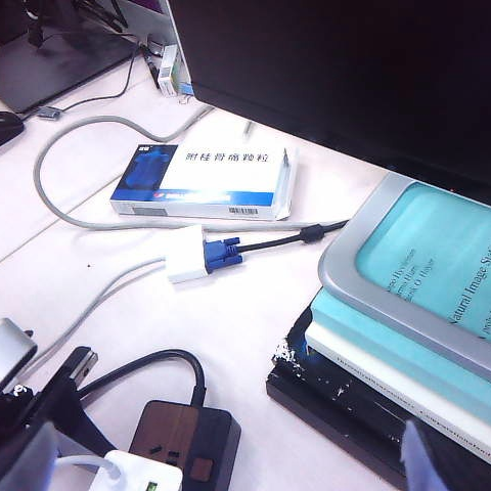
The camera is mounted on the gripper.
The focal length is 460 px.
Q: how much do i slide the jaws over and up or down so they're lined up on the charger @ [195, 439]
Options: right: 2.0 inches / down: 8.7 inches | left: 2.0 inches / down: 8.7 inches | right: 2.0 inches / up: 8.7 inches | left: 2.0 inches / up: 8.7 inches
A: left: 2.0 inches / down: 8.7 inches
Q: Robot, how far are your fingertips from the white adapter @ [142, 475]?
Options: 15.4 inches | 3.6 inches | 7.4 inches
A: 7.4 inches
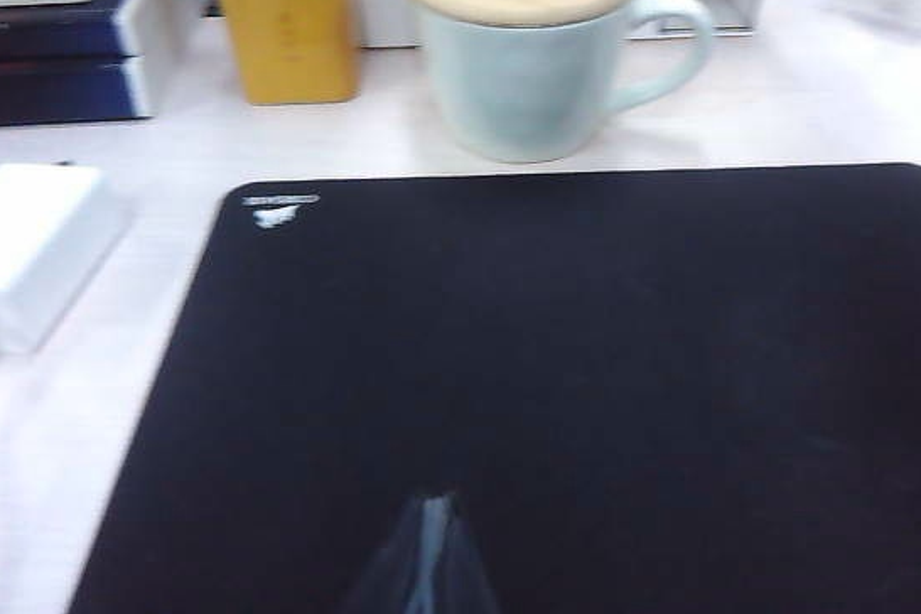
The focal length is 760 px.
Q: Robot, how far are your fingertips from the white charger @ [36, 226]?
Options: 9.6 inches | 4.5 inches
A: 9.6 inches
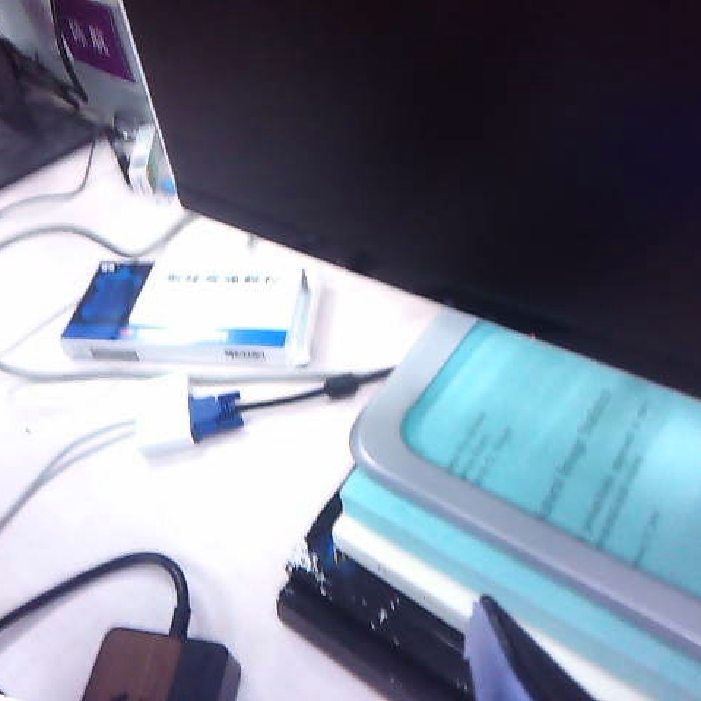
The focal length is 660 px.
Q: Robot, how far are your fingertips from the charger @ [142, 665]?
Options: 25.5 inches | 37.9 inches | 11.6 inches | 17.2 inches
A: 11.6 inches
